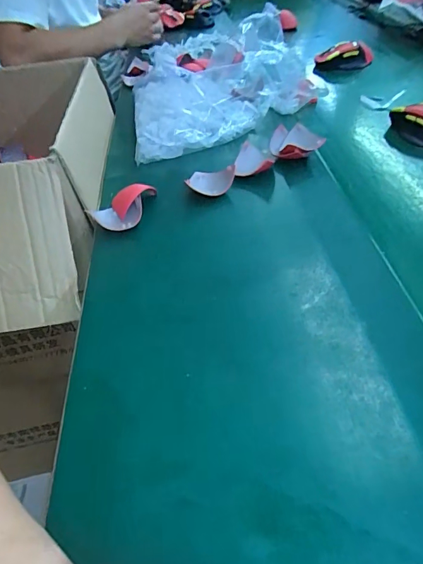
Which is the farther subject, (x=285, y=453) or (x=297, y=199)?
(x=297, y=199)

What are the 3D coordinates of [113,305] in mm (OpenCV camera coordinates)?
(-98, 23, 398)

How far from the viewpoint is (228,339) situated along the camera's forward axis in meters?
0.35

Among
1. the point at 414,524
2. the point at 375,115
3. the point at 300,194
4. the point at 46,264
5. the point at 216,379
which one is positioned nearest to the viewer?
the point at 414,524

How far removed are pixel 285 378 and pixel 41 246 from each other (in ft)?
0.97

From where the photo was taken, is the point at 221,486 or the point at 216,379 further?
the point at 216,379

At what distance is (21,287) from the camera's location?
43.1 centimetres

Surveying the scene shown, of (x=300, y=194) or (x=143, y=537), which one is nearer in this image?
(x=143, y=537)

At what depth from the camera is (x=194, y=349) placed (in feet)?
1.14

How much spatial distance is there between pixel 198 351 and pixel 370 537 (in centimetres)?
17.7

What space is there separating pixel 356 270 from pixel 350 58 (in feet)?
2.11

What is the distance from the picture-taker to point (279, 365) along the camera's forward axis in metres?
0.32

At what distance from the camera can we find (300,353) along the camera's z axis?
32.6 cm

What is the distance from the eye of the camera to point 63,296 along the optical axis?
44.1cm

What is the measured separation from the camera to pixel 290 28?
103.6 cm

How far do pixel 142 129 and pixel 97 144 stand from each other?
0.29 metres

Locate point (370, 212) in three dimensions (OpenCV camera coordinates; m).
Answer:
(0.177, -0.077, 0.444)

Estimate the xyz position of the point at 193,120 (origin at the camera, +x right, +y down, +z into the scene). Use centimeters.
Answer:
(-2.7, -24.5, 60.4)

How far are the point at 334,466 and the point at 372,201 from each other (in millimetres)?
312

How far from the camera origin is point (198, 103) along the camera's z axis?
1.895ft

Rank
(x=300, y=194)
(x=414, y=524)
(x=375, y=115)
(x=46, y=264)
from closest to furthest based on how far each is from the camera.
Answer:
(x=414, y=524) < (x=46, y=264) < (x=300, y=194) < (x=375, y=115)

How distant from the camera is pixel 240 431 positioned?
11.19 inches

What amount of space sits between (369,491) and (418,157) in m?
0.47
